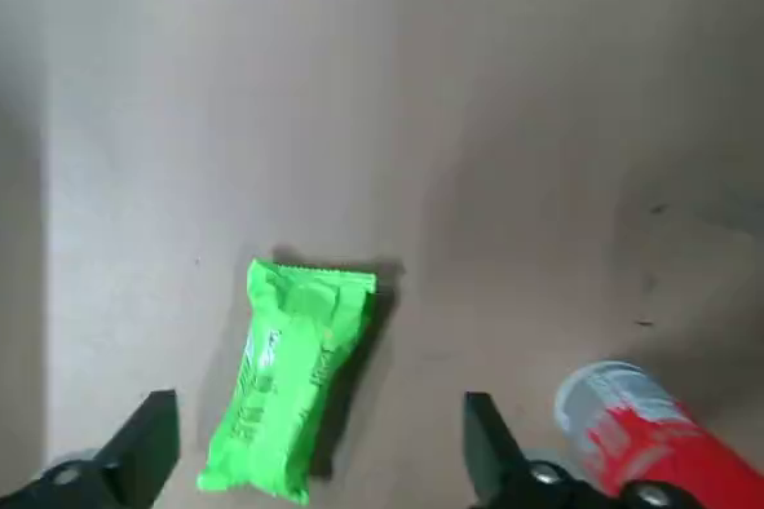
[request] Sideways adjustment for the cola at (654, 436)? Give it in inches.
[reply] right 5 inches
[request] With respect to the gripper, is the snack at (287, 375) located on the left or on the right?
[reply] left
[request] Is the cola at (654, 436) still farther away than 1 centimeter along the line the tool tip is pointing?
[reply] yes
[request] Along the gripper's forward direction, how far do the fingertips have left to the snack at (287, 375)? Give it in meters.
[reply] approximately 0.06 meters
